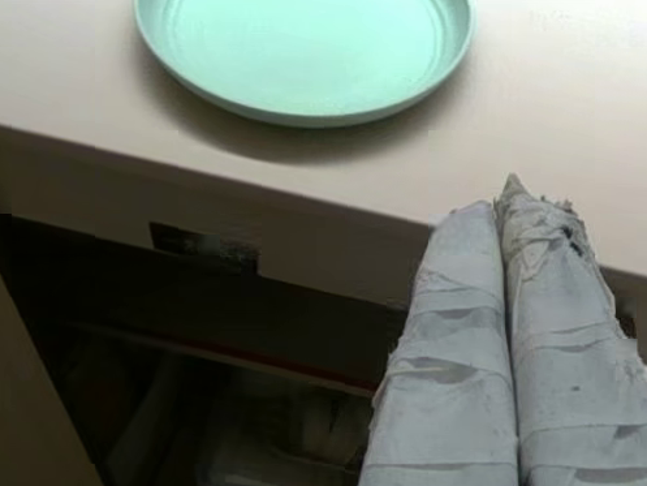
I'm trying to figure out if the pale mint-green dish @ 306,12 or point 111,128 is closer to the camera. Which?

point 111,128

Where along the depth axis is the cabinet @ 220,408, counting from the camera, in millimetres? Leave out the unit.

1044

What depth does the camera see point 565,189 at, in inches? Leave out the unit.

18.2

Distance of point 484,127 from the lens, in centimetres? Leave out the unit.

49.1

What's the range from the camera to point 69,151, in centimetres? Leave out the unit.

47.7

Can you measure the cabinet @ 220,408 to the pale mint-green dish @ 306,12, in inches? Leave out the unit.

24.2

